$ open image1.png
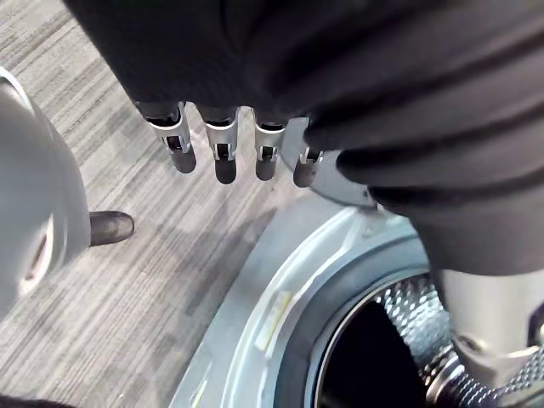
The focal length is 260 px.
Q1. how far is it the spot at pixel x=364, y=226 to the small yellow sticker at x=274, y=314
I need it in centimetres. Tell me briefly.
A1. The distance is about 17.1 cm.

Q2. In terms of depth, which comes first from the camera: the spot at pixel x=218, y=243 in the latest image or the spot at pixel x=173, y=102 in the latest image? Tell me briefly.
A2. The spot at pixel x=173, y=102 in the latest image is the nearer one.

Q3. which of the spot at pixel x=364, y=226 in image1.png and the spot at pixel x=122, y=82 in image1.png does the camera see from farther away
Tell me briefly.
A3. The spot at pixel x=364, y=226 in image1.png is the farther one.

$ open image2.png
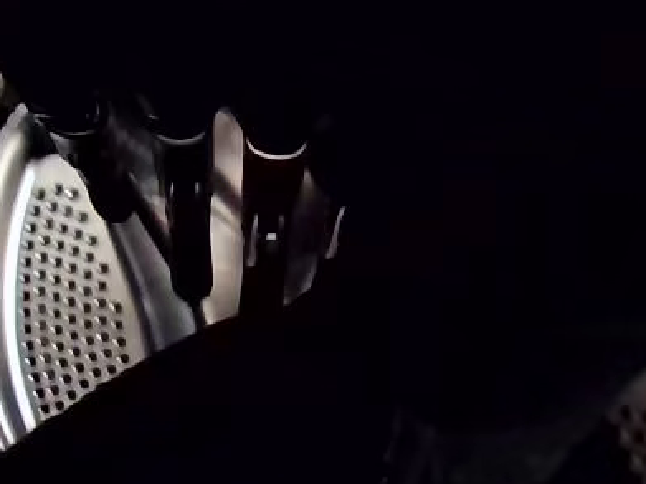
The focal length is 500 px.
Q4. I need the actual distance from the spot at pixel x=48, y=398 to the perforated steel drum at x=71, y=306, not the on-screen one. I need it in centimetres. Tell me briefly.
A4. roughly 8.0 cm

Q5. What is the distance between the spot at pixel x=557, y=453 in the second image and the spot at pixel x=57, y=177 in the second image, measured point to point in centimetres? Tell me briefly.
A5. About 42.7 cm.

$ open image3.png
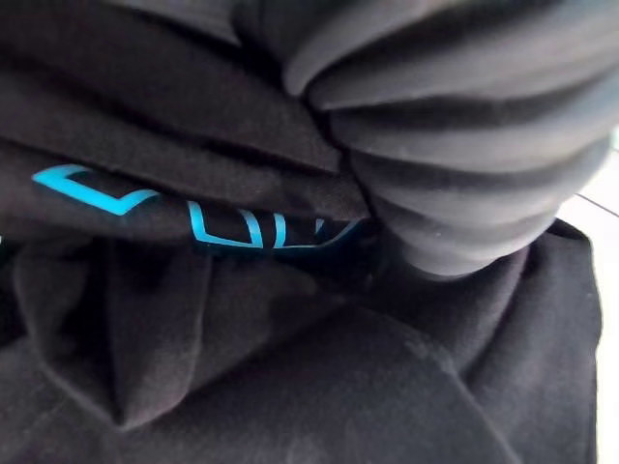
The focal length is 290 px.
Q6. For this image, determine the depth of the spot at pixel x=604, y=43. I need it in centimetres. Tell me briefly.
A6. 3.9 cm.

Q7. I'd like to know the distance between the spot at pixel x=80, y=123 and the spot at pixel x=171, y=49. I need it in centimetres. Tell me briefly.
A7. ~3.0 cm

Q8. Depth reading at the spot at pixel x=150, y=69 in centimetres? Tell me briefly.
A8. I'd estimate 6.5 cm.

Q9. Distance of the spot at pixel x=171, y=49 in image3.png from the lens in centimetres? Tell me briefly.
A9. It's about 6.2 cm away.

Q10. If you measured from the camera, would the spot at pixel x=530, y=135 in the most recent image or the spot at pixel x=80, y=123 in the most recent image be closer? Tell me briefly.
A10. The spot at pixel x=530, y=135 in the most recent image is nearer the lens.

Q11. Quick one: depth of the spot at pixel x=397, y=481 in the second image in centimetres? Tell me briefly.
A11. Somewhere near 7.6 cm.

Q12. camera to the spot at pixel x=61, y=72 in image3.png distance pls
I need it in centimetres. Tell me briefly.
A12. About 6.5 cm from the camera.

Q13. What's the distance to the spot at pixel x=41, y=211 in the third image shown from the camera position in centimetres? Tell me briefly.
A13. Roughly 6.8 cm from the viewpoint.

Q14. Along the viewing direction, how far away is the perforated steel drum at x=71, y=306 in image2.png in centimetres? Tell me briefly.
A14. The perforated steel drum at x=71, y=306 in image2.png sits about 41.9 cm away.

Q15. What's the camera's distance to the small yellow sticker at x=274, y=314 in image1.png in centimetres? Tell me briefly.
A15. Depth: 35.5 cm.

